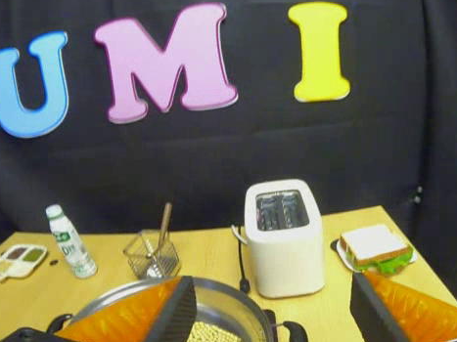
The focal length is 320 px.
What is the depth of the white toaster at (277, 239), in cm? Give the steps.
Physical span ≈ 12.3 cm
Endpoints: (246, 244), (323, 233)
Span in pixels = √((323 - 246)² + (244 - 233)²) = 78 px
Depth = focal length · physical span / span in pixels = 320 · 12.3 / 78 = 50.5 cm
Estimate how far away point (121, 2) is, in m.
0.75
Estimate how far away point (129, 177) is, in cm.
88.6
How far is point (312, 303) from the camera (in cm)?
48.3
